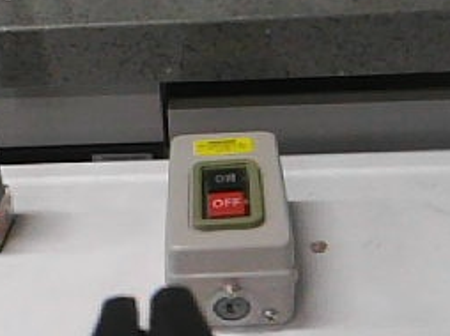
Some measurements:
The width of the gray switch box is 2.2 inches.
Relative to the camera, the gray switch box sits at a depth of 15.1 inches.
